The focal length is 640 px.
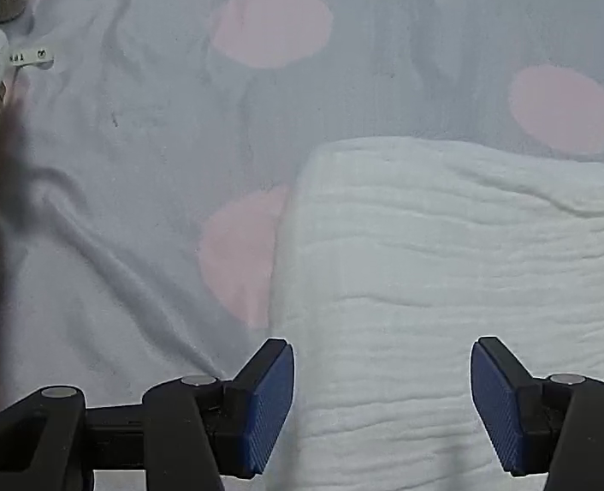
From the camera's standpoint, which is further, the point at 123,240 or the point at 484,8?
the point at 484,8

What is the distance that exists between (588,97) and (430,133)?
0.109m

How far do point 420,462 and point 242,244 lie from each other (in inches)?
4.93

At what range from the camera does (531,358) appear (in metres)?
0.217

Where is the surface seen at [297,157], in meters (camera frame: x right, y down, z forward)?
(-0.002, -0.042, 0.302)

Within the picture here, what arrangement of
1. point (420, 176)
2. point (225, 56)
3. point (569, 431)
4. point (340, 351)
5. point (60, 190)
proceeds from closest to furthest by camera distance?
point (569, 431) < point (340, 351) < point (420, 176) < point (60, 190) < point (225, 56)

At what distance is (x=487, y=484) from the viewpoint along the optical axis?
0.190m

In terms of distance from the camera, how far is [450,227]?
237 millimetres

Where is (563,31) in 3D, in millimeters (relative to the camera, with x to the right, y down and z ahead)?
(168, -139, 374)

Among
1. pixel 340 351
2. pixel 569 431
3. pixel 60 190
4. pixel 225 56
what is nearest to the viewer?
pixel 569 431

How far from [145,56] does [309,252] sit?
0.566 feet

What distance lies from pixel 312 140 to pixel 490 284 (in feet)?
0.399

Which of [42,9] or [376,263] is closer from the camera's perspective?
[376,263]

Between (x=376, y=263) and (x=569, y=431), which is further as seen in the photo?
(x=376, y=263)

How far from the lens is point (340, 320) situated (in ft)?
0.699

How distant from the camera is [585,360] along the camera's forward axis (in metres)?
0.222

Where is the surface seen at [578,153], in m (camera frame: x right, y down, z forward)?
(0.148, -0.048, 0.317)

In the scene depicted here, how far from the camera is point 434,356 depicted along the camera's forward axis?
210 mm

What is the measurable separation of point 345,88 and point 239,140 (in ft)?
0.218

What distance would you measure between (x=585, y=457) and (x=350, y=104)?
26.7 cm

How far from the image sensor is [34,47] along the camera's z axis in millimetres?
331

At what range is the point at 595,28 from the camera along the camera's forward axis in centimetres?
38.0

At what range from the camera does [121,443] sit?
96 millimetres
